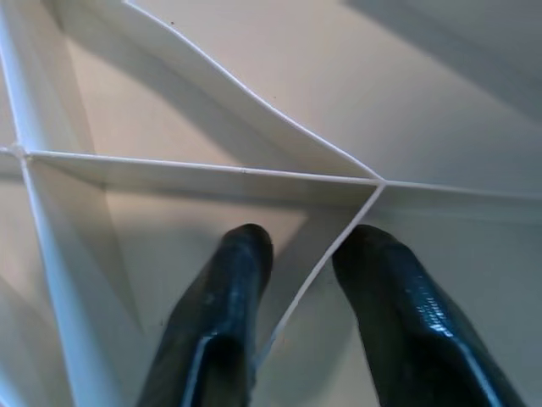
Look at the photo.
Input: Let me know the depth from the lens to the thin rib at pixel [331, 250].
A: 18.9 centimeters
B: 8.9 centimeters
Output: B
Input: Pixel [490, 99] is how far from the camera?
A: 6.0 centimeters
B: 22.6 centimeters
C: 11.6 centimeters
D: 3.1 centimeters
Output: C
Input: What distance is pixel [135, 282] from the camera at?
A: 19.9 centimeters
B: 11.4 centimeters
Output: B
